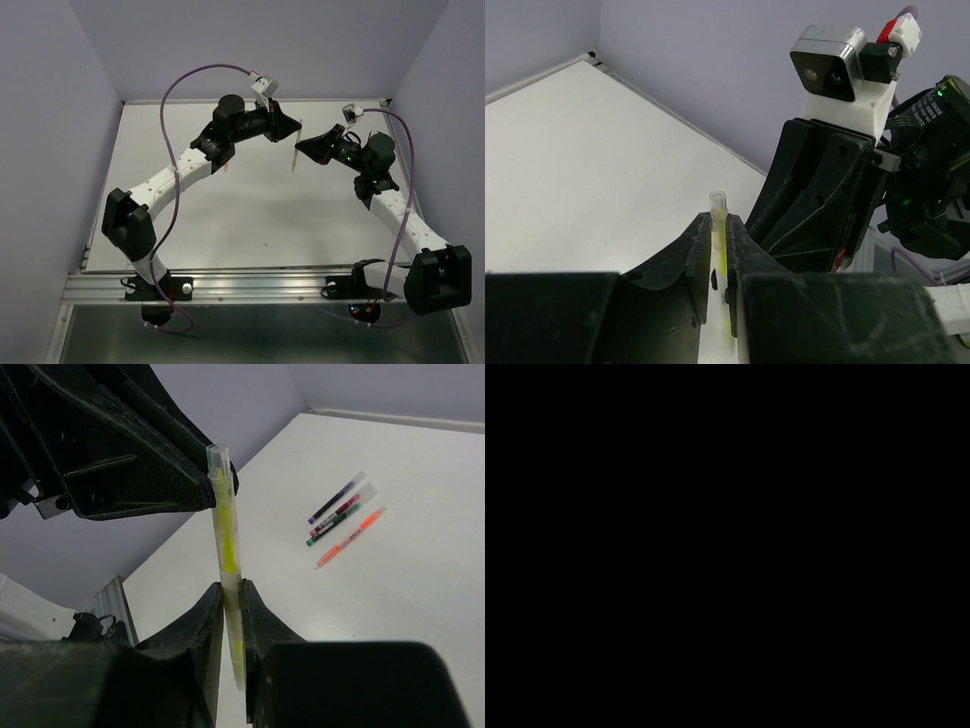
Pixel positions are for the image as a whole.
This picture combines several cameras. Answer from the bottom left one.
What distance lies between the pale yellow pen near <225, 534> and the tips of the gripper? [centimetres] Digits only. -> 3.6
